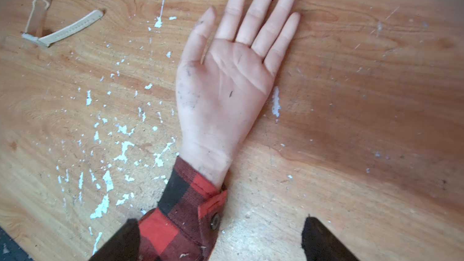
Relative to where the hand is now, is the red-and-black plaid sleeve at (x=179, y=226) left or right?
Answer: Left, as far as I can tell.
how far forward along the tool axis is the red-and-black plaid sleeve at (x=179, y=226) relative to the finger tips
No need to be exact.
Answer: Estimated 0.05 meters.
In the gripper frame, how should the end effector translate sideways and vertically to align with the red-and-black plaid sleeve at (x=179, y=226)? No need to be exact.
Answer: Go 0.03 meters left and 0.06 meters down.
